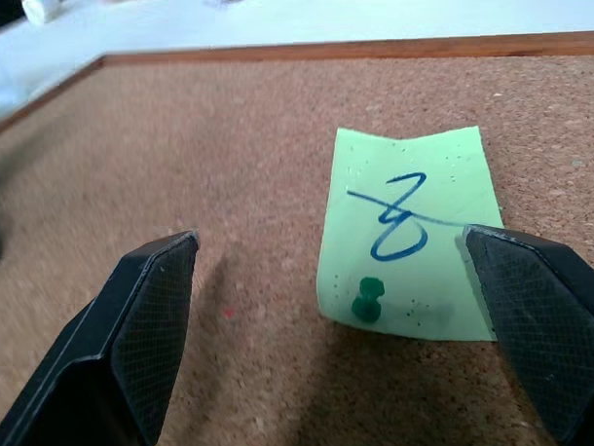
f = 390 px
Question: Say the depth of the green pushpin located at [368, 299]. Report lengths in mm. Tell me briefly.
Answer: 113 millimetres.

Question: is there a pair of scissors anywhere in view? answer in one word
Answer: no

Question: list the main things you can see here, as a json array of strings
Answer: ["cork board with wooden edge", "light green sticky note", "green pushpin", "black gripper fingers"]

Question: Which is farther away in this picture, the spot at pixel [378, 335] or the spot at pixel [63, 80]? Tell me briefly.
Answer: The spot at pixel [63, 80] sits farther back.

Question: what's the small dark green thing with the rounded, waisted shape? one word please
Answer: pushpin

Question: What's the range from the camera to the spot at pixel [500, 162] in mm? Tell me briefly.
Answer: It's about 142 millimetres away.

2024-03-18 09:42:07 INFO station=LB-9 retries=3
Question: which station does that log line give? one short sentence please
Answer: the station in the log line is LB-9.

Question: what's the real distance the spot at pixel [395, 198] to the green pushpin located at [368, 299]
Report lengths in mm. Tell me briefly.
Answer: Just about 43 millimetres.

